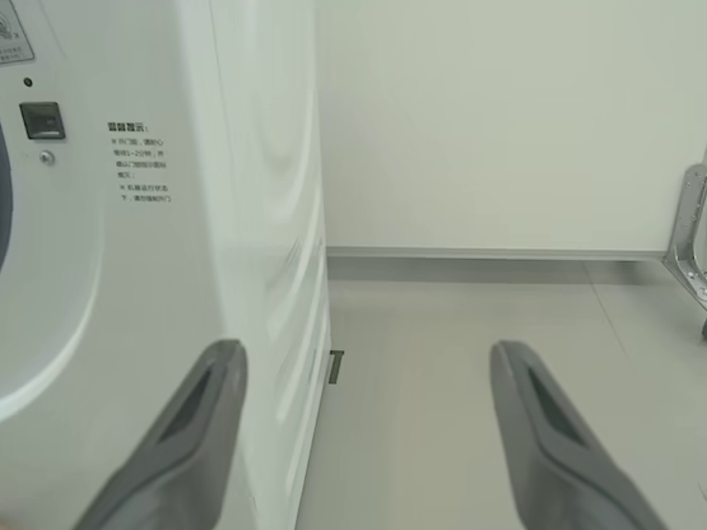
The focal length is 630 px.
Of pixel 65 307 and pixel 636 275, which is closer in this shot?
pixel 65 307

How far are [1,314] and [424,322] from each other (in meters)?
0.701

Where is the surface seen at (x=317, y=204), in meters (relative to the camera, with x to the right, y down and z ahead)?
(-0.041, -0.070, 0.737)

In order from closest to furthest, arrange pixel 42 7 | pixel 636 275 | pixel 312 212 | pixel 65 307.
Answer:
pixel 42 7, pixel 65 307, pixel 312 212, pixel 636 275

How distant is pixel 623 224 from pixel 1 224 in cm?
96.0

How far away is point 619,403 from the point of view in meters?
0.848

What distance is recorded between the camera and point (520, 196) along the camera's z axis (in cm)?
104.4

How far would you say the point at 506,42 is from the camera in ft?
3.040

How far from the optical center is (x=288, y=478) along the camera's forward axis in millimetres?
601

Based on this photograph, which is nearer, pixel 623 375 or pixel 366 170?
pixel 623 375

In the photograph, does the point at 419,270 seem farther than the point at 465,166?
Yes

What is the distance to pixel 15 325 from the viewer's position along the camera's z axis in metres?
0.428

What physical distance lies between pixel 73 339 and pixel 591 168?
2.820ft

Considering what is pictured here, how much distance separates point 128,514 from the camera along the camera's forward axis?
0.227ft

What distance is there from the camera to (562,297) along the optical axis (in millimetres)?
1096

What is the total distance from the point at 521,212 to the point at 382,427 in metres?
0.461

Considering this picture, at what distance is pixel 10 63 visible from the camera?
0.342 meters

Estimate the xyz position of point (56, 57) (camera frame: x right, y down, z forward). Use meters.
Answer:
(-0.155, -0.108, 0.330)

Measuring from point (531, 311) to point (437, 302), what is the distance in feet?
0.517

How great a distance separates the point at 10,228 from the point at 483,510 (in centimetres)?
55.3

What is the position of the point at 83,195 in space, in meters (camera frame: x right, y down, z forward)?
(-0.161, -0.041, 0.374)

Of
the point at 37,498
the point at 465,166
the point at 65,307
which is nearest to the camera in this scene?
the point at 65,307

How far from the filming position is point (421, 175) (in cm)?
102.7
